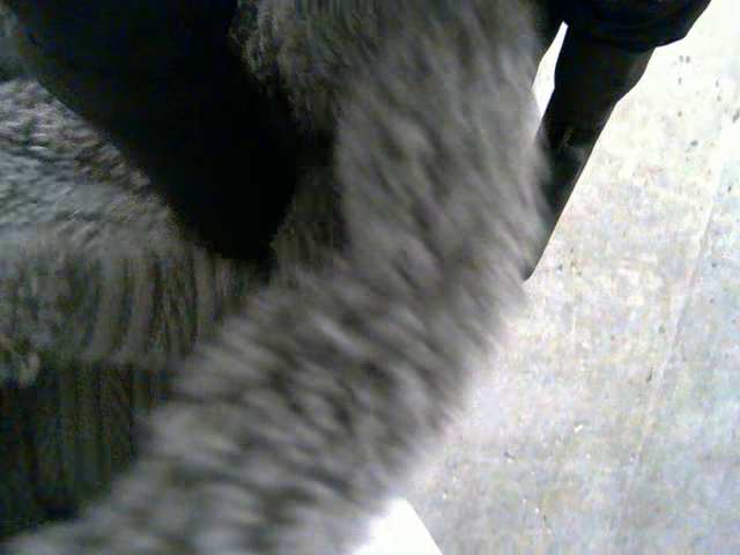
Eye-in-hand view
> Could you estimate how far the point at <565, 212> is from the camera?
Close to 569 millimetres.
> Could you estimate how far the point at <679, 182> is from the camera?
Close to 618 millimetres.
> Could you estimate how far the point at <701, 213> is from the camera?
Close to 638 millimetres.
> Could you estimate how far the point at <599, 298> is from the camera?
Close to 607 millimetres.
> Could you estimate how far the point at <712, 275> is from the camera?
Close to 661 millimetres.
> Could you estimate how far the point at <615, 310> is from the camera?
Close to 618 millimetres.
